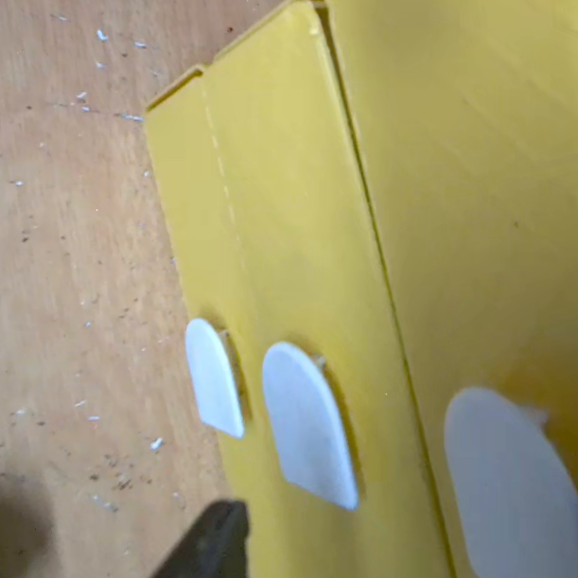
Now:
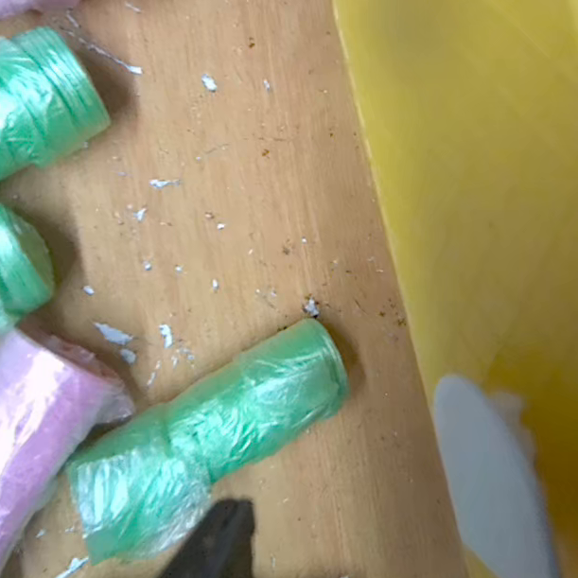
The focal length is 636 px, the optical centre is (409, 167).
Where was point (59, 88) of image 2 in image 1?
out of view
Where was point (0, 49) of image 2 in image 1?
out of view
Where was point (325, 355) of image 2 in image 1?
out of view
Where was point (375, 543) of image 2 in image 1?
out of view
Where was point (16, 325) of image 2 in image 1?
out of view
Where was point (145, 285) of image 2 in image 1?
out of view
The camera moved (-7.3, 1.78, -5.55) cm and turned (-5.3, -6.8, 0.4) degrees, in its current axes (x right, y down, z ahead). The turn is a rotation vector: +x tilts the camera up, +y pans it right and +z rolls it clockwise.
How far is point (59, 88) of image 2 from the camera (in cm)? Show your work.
Same point in image 1: out of view, so can't triangulate
Depth ≈ 21.5 cm
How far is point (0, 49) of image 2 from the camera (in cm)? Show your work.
Same point in image 1: out of view, so can't triangulate
Depth ≈ 21.1 cm
